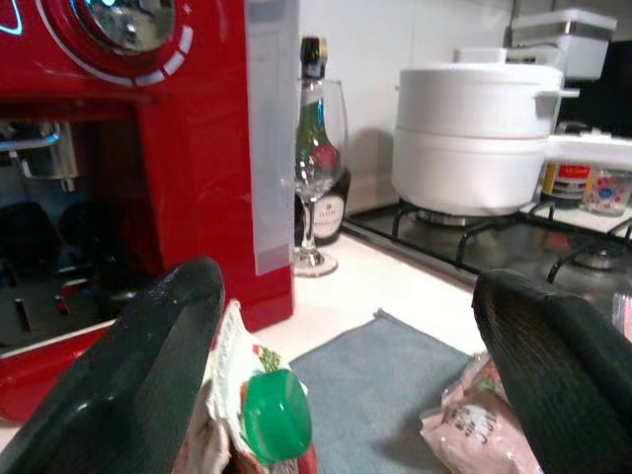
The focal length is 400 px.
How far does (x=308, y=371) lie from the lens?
11.77 inches

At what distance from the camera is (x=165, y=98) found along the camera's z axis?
0.233 metres

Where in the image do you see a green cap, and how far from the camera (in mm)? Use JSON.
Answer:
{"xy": [277, 414], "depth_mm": 132}

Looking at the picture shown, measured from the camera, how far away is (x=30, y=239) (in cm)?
36.8

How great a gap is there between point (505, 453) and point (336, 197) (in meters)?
0.345

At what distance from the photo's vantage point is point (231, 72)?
0.251 metres

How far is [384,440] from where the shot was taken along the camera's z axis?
9.29 inches

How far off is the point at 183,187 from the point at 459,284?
0.301m

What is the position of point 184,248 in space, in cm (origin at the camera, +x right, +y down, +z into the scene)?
(-9.1, 0.6, 27.3)

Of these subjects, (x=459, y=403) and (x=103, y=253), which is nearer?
(x=459, y=403)

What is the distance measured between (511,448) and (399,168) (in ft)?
1.292

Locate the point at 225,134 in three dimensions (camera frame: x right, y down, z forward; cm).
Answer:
(-6.1, -6.8, 26.3)

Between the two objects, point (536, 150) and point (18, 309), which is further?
point (536, 150)

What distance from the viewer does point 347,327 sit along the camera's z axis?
0.353m

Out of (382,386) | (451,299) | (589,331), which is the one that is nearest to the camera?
(589,331)

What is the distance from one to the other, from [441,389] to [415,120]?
1.072 ft

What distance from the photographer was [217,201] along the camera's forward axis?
27.6cm

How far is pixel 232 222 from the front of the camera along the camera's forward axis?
28.9 centimetres
